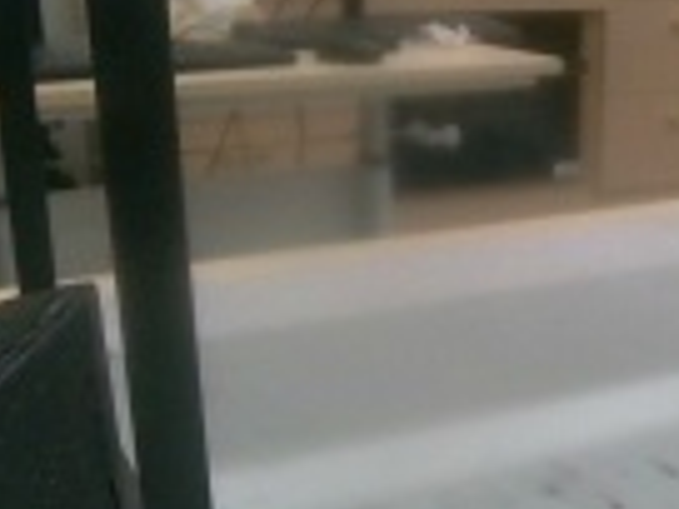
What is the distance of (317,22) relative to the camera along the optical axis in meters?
1.66

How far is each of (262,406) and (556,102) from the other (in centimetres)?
168.0

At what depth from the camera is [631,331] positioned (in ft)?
1.18

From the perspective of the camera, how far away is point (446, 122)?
187.8 centimetres

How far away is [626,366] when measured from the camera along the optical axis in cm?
33.0

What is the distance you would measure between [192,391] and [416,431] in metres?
0.11

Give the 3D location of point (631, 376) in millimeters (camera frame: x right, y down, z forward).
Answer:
(89, 37, 322)

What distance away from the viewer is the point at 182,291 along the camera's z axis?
189mm

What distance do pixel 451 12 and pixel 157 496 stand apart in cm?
169.1

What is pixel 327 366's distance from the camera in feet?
1.12

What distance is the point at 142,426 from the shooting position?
0.635 feet

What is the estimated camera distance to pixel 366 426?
300mm

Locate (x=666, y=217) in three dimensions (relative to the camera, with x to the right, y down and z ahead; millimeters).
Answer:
(155, -18, 497)

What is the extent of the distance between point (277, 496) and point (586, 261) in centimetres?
21.0

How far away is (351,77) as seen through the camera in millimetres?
1328

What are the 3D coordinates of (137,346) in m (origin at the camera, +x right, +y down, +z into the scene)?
(-0.033, 0.015, 0.190)

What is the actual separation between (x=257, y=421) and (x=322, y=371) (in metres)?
0.04

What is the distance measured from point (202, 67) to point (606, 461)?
44.91 inches
